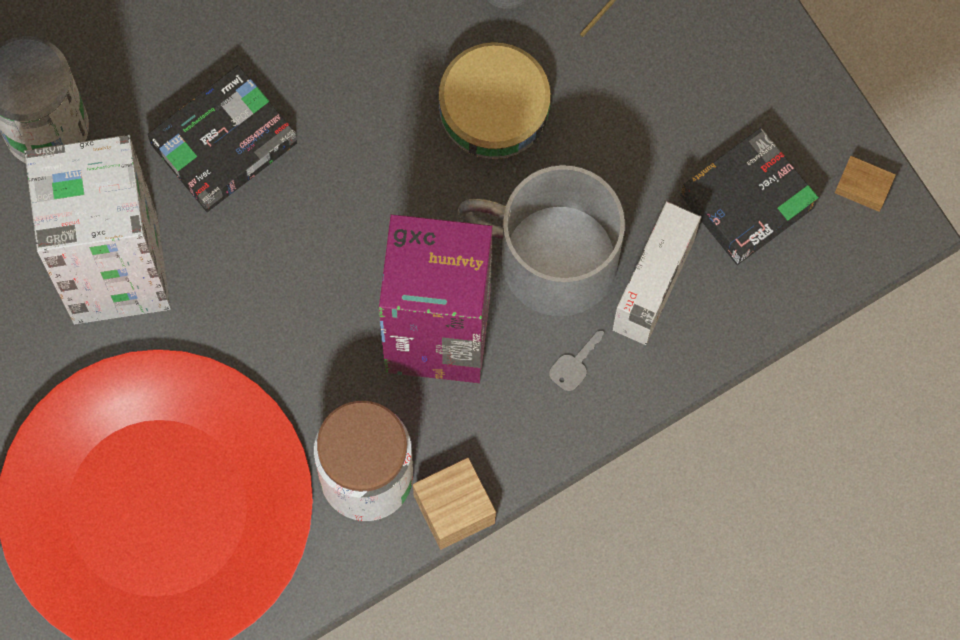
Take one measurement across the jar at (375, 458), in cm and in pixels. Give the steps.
True size ≈ 6.9 cm
Opposite edges: (317, 470), (411, 451)
Size in pixels = √((411 − 317)² + (470 − 451)²) = 96 px
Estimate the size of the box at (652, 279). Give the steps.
True size ≈ 10.7 cm
Opposite edges: (626, 336), (685, 210)
Size in pixels = √((685 − 626)² + (336 − 210)²) = 139 px
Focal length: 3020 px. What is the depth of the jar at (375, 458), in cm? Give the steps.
Distance = focal length × true size ÷ size in pixels = 3020 × 6.9 ÷ 96 = 217.1 cm
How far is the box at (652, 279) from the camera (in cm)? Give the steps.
Distance = focal length × true size ÷ size in pixels = 3020 × 10.7 ÷ 139 = 232.5 cm
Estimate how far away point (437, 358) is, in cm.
221.3
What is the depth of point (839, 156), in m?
2.322
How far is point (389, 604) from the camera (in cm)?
303.5
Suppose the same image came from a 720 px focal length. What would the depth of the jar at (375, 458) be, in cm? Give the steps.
Distance = focal length × true size ÷ size in pixels = 720 × 6.9 ÷ 96 = 51.8 cm
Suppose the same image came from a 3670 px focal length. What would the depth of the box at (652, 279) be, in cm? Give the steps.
Distance = focal length × true size ÷ size in pixels = 3670 × 10.7 ÷ 139 = 282.5 cm
